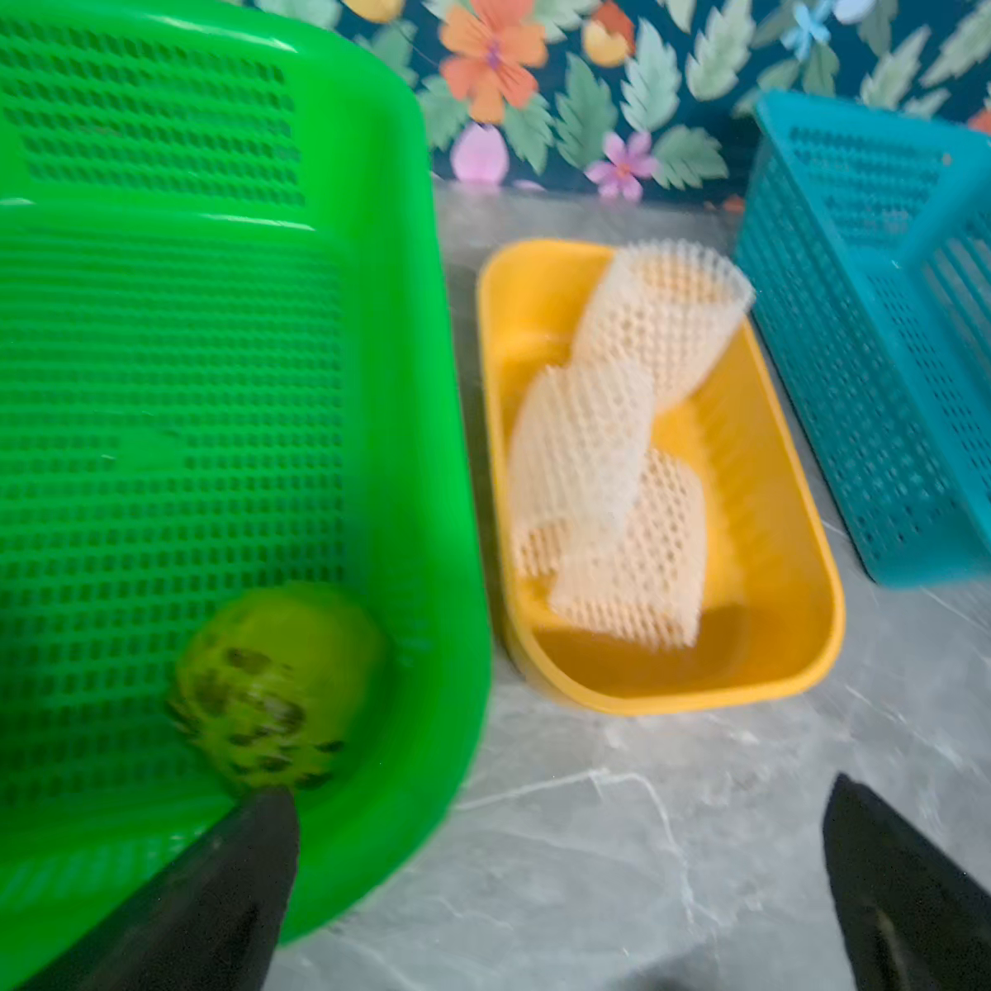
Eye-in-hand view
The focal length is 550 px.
**Question:** How far are the tips of the gripper jaws from the bare green custard apple at (276, 672)?
**Answer:** 12.0cm

**Question:** Homework: in the wrist camera image, how far above or below the gripper axis is the bright green perforated basket at (132, 400)?
**Answer:** 0.5cm up

**Question:** What forward advance puts the fingertips level with the yellow tray at (765, 648)?
**Answer:** 15.9cm

**Question:** distance from camera to the bright green perforated basket at (132, 400)?
**Answer:** 27.4cm

**Question:** what's the side-to-side gap from the fingers to the bright green perforated basket at (132, 400)
**Answer:** 21.7cm left

